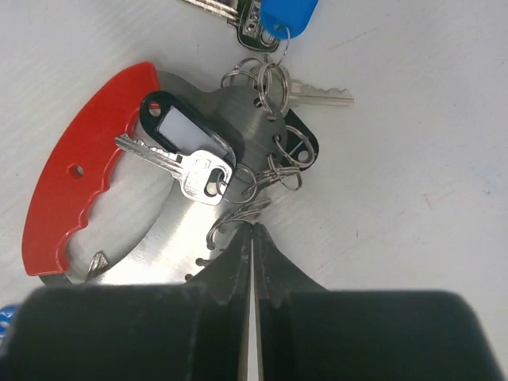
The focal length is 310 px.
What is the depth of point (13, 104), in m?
0.137
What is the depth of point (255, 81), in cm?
13.6
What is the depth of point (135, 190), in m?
0.151
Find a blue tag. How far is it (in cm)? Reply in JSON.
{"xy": [281, 15], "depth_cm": 12.9}
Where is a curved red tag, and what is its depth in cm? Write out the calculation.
Pixel: (75, 176)
Edge pixels: (53, 150), (108, 178)
Size in pixels = √((108 − 53)² + (178 − 150)²) = 62 px
Physical size ≈ 2.7 cm
Distance = focal length × physical size / size in pixels = 310 × 2.7 / 62 = 13.5 cm
